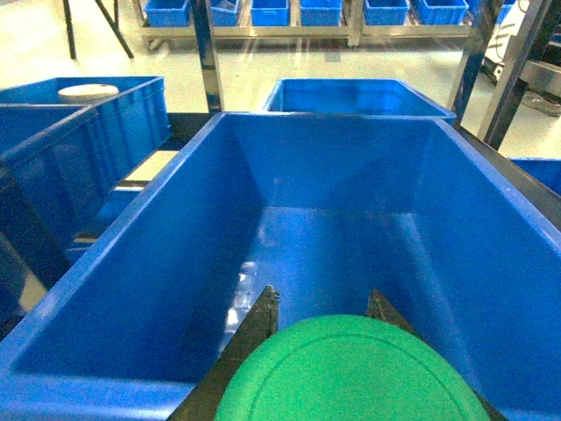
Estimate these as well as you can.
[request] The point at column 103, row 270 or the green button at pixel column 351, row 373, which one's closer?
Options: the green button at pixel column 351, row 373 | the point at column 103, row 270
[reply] the green button at pixel column 351, row 373
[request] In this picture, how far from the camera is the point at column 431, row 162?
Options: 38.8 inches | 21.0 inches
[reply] 21.0 inches
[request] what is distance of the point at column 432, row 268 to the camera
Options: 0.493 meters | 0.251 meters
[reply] 0.493 meters
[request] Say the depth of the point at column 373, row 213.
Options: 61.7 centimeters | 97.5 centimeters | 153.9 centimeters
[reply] 61.7 centimeters
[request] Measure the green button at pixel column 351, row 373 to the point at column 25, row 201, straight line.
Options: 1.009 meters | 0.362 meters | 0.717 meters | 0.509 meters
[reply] 0.509 meters
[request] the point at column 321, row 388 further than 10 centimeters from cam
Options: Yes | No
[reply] No
